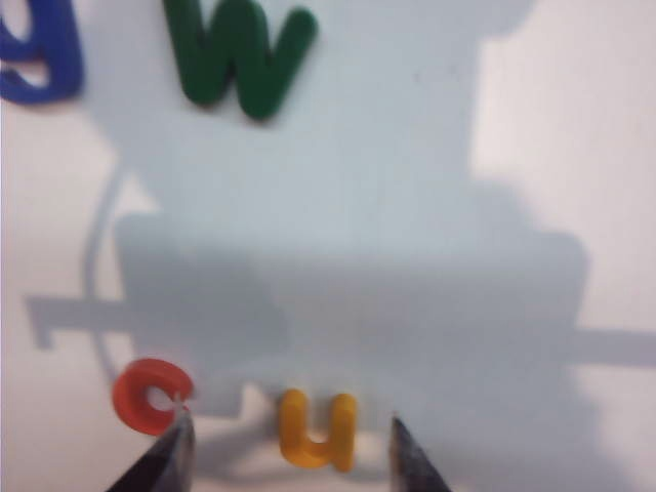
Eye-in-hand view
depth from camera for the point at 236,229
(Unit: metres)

0.118 metres

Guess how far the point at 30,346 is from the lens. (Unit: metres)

0.138 metres

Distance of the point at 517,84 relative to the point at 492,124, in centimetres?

0.9 centimetres

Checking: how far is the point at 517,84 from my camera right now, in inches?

3.9 inches

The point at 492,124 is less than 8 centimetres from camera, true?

No

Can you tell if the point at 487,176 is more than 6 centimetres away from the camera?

Yes

